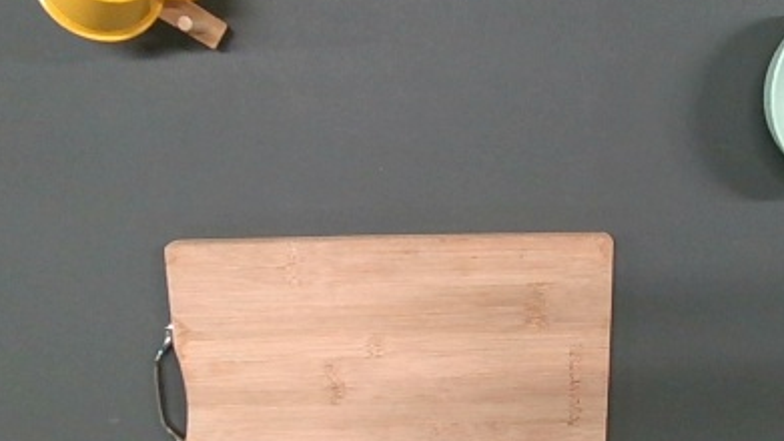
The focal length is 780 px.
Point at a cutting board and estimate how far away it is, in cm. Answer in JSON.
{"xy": [387, 379], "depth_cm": 60.3}
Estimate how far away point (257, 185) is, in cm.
57.3
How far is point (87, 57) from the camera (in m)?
0.545
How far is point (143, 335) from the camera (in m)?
0.593
